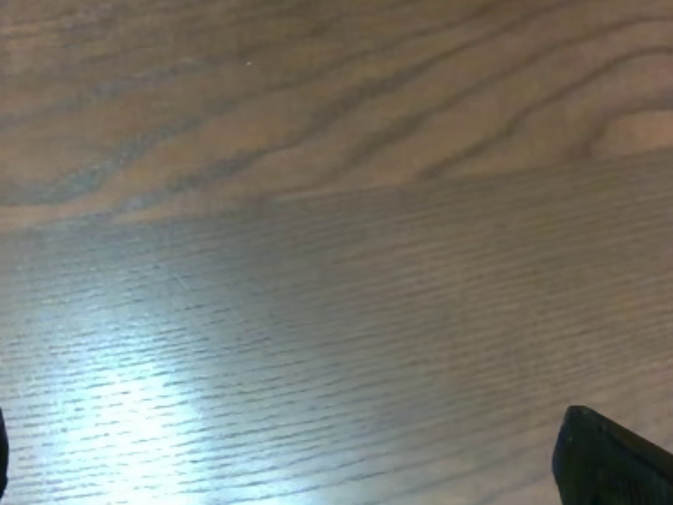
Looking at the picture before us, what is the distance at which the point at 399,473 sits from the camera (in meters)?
0.28

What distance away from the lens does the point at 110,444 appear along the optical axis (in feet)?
0.86

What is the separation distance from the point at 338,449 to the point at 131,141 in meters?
0.18

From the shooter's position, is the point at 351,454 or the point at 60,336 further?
the point at 351,454

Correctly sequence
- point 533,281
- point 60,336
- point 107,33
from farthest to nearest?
point 533,281 > point 60,336 > point 107,33

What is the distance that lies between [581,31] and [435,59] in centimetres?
6.4

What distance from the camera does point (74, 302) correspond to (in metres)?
0.24

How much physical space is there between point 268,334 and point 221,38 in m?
0.13

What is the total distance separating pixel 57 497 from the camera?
0.27 m

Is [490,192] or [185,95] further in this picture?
[490,192]

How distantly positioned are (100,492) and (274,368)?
0.358 ft

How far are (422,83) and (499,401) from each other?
15.7 centimetres

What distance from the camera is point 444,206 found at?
25.8cm

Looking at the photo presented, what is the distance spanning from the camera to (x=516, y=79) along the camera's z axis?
249mm

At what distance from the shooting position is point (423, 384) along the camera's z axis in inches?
10.86

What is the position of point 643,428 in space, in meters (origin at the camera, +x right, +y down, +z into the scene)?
(0.153, 0.089, 0.296)

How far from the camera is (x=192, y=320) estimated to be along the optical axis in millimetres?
254

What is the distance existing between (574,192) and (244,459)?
0.661 ft

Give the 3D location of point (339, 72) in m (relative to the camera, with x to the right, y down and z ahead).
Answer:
(0.001, -0.077, 0.239)

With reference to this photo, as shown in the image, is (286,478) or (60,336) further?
(286,478)

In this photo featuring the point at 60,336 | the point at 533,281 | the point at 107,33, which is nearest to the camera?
the point at 107,33

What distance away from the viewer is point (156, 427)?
0.26m

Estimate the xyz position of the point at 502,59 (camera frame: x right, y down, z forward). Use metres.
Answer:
(0.071, -0.084, 0.247)
